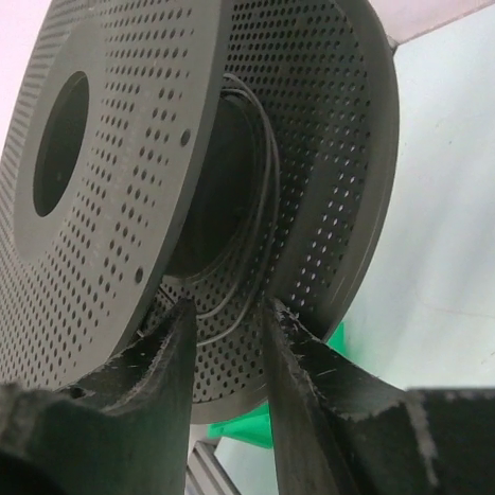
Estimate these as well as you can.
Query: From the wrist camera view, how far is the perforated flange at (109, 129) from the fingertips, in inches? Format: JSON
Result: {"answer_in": 2.6}
